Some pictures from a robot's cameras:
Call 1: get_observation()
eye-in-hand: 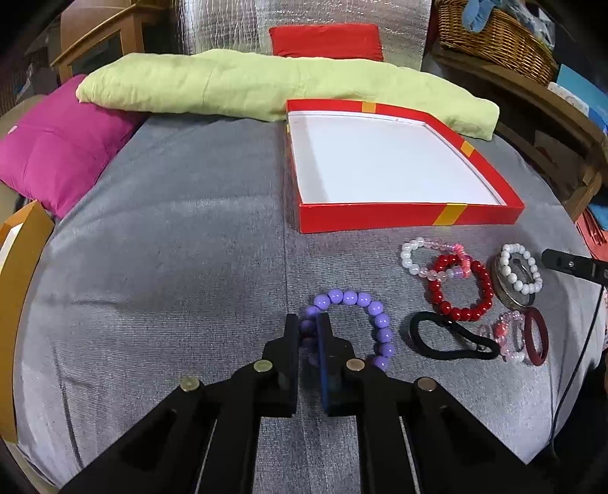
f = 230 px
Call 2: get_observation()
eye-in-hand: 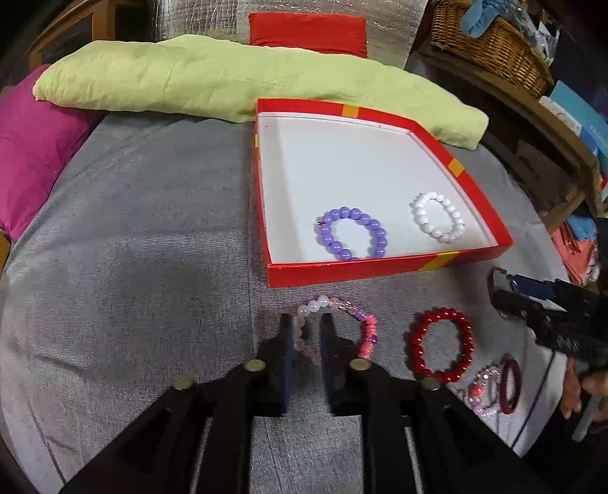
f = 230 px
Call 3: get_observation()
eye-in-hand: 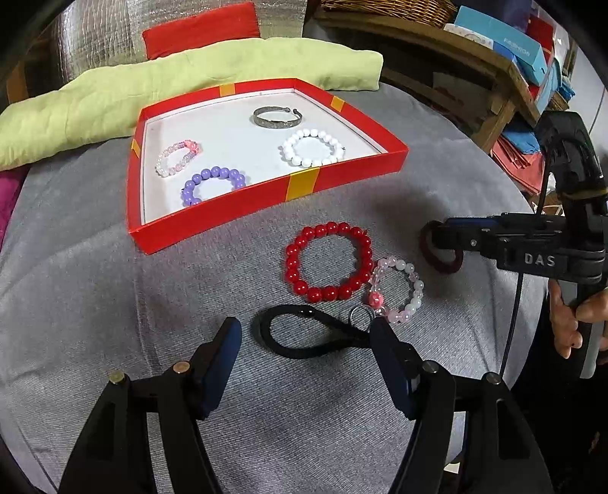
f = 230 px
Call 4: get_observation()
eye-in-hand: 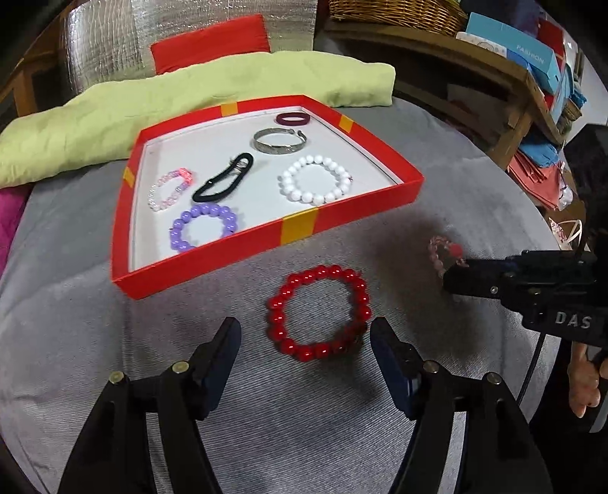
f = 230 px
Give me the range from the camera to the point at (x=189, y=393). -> 6.5 cm.
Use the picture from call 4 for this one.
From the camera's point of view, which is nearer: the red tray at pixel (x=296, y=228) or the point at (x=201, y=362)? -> The point at (x=201, y=362).
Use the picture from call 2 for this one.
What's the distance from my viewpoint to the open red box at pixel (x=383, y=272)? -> 16.3 cm.
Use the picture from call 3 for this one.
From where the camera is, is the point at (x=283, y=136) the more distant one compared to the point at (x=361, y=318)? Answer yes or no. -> Yes.
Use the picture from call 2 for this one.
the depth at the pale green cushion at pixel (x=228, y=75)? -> 22.0 cm.
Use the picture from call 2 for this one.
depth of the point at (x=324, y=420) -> 11.1 cm.
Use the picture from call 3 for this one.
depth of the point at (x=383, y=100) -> 39.9 cm.
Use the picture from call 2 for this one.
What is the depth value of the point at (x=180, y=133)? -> 24.2 cm.
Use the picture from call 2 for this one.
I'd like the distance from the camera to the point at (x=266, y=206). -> 18.9 cm.
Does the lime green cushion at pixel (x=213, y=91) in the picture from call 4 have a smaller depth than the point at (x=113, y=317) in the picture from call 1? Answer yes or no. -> No.
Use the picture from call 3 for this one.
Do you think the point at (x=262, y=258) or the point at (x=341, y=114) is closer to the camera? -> The point at (x=262, y=258).
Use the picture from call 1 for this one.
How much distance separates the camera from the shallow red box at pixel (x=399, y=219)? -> 17.6 cm.
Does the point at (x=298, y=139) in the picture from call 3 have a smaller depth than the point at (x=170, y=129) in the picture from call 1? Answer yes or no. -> Yes.
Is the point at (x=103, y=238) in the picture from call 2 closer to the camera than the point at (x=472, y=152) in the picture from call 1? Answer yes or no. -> Yes.
